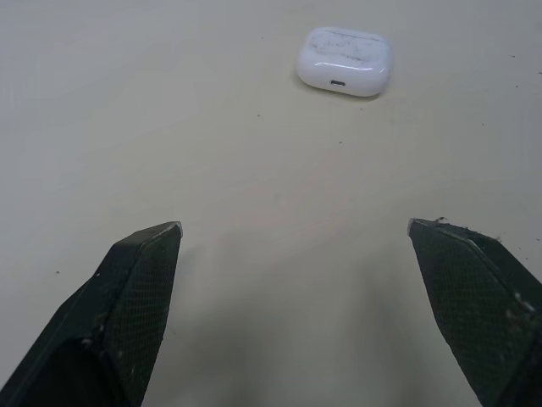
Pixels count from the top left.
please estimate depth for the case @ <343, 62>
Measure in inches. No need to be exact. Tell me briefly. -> The range from the camera to the case @ <343, 62> is 6 inches.
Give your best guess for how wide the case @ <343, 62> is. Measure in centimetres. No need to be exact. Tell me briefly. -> The case @ <343, 62> measures 5 centimetres across.
